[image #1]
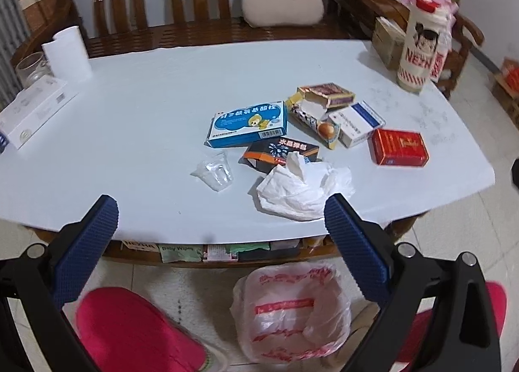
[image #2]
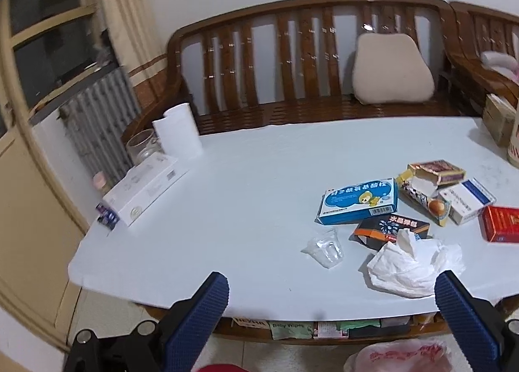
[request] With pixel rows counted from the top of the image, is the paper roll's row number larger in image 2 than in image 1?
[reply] yes
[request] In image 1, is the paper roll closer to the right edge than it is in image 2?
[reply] no
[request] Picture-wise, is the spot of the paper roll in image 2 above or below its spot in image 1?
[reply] below
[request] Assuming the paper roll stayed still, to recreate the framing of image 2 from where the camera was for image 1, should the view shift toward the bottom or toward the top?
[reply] toward the top
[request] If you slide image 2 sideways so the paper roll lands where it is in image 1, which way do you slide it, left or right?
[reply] left
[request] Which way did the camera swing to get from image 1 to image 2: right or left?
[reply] left
